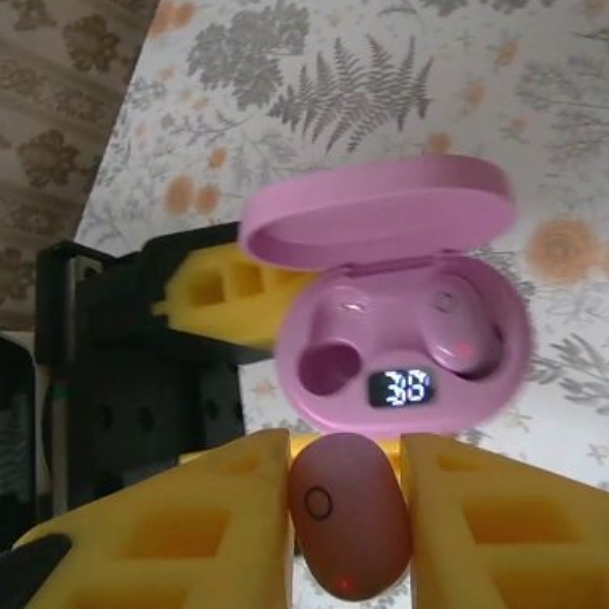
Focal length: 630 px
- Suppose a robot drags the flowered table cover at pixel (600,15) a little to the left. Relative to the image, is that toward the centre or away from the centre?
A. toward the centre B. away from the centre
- A
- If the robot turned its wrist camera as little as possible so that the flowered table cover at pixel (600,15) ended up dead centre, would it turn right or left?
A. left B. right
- B
